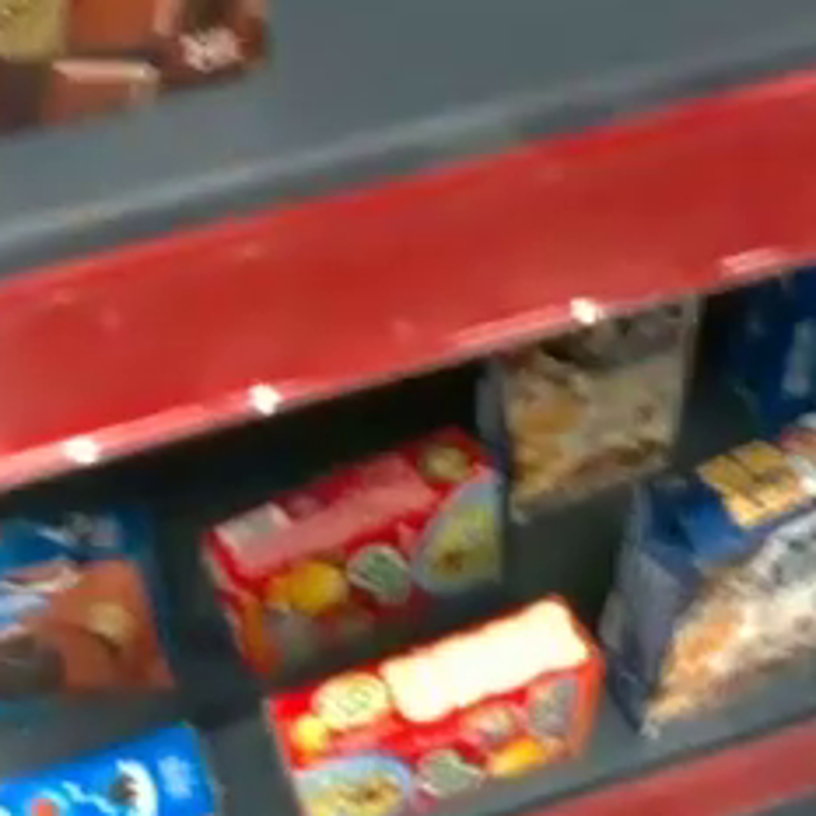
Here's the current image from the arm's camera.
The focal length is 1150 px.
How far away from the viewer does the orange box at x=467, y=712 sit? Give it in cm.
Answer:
52
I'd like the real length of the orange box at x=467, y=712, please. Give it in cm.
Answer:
15
